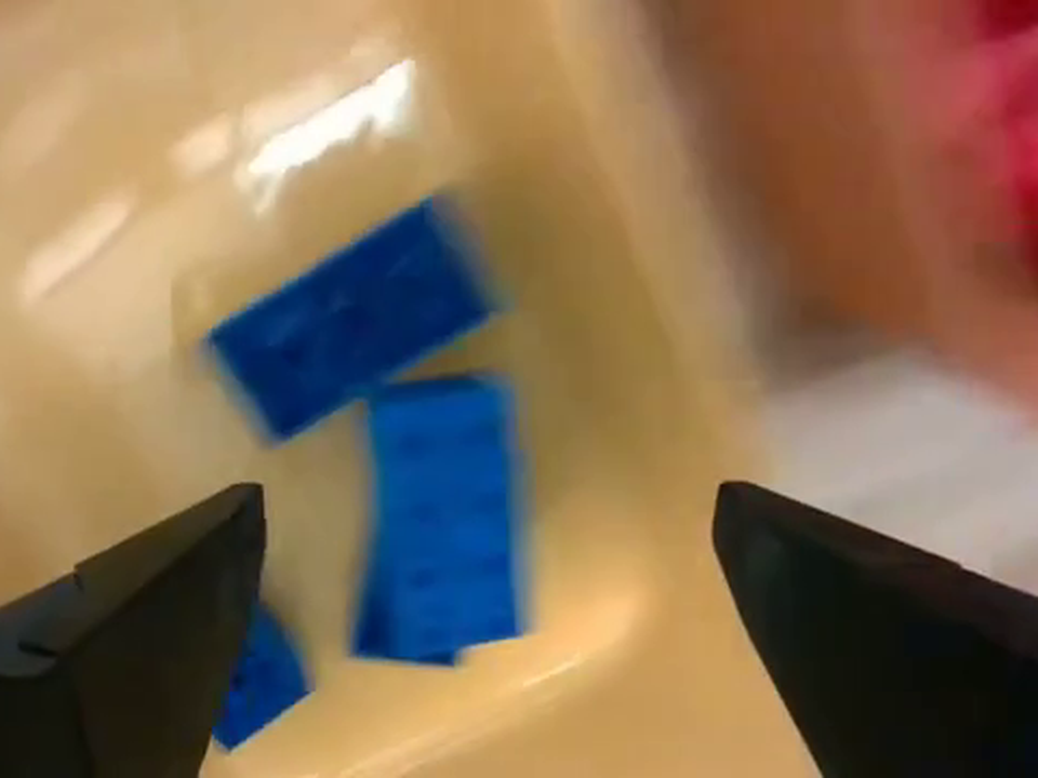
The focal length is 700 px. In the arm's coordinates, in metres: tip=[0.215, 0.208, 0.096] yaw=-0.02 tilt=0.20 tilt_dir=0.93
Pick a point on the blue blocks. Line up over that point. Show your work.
Blue blocks: pixel (440, 513)
Going straight down, the gripper lands at: (445, 438)
Offset right in the picture: about -0.002 m
Offset up in the picture: about -0.018 m
Picture right, in the arm's axes = (cos(yaw), sin(yaw)) = (cos(-0.02), sin(-0.02)) = (1.000, -0.020)
Picture up, in the arm's axes = (-sin(yaw), cos(yaw)) = (0.020, 1.000)
Move = offset right * picture right + offset up * picture up = -0.002 * (1.000, -0.020) + (-0.018) * (0.020, 1.000) = (-0.002, -0.018) m
Target = tip + move = (0.215, 0.208) + (-0.002, -0.018) = (0.213, 0.190) m
Distance to move = sqrt((-0.002)^2 + (-0.018)^2) = 0.018 m
Lined up before the move (within 0.02 m)? 0.018 < 0.02, so yes
